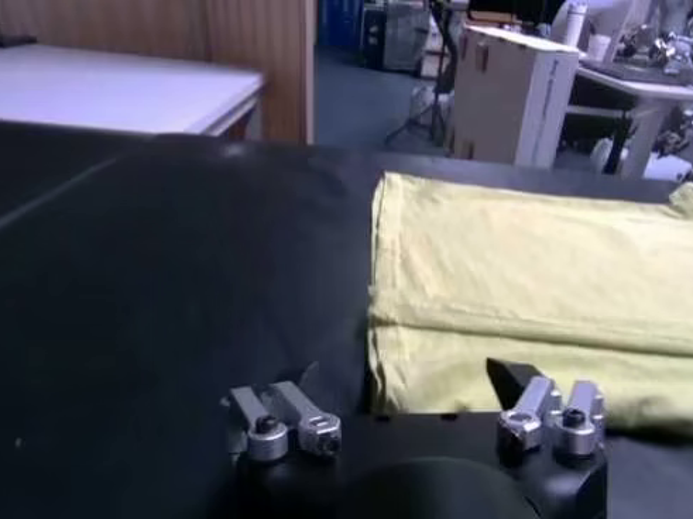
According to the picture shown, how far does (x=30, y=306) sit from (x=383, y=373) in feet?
0.72

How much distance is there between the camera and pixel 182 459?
0.697 ft

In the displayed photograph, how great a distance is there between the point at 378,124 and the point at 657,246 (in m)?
3.50

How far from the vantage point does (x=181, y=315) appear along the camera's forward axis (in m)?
0.30

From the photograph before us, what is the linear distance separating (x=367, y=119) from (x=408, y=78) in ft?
6.77

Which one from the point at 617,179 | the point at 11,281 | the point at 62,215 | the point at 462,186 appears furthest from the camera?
the point at 617,179

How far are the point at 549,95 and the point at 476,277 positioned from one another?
3.140ft

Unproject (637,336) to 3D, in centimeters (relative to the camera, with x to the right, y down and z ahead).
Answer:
(19.6, 5.2, 29.4)

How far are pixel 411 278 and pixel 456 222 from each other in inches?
4.51

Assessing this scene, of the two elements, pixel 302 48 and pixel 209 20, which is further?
pixel 209 20

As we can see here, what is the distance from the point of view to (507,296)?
1.089ft

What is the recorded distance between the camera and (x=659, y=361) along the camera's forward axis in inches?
10.78

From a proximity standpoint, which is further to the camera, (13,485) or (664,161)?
(664,161)

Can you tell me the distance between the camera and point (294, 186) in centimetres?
48.6

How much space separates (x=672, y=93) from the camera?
3.930 ft

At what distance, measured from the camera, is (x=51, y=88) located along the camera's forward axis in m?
0.80

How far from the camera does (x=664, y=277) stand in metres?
0.37

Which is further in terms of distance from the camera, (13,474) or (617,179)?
(617,179)

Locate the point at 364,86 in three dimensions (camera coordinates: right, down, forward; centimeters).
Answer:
(20.4, -181.7, 488.2)

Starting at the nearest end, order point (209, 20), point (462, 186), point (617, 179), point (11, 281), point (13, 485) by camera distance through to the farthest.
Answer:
point (13, 485) → point (11, 281) → point (462, 186) → point (617, 179) → point (209, 20)

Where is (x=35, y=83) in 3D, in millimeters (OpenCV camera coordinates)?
(-518, -294, 821)

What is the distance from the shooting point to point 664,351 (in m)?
0.28

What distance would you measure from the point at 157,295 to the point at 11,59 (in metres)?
0.96
